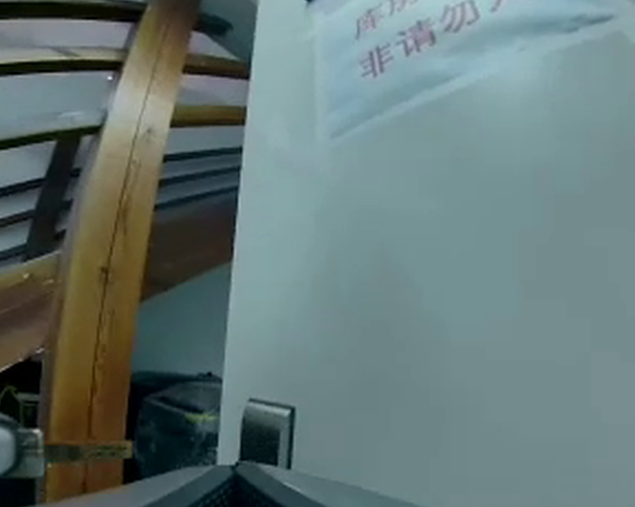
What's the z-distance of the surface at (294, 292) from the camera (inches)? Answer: 14.2
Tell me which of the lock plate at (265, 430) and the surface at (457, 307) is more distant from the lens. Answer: lock plate at (265, 430)
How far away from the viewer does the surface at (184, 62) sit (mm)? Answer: 861
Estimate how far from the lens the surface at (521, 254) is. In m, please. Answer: 0.223
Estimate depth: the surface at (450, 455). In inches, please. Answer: 8.3
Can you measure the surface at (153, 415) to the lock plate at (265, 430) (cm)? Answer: 96.2
